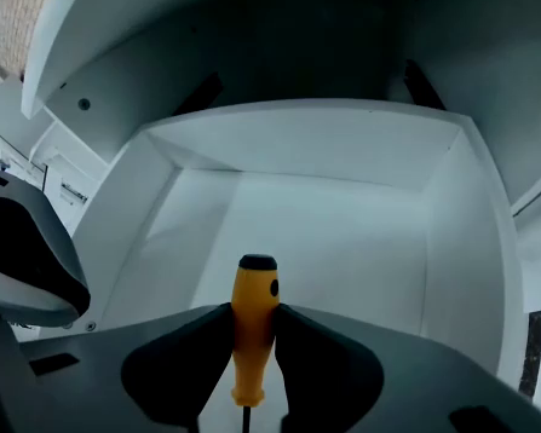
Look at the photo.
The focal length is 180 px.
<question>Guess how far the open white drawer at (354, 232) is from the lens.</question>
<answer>15.0cm.</answer>
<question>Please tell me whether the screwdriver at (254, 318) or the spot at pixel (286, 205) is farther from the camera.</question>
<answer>The spot at pixel (286, 205).</answer>
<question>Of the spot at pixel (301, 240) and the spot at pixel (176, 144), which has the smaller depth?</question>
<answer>The spot at pixel (301, 240).</answer>
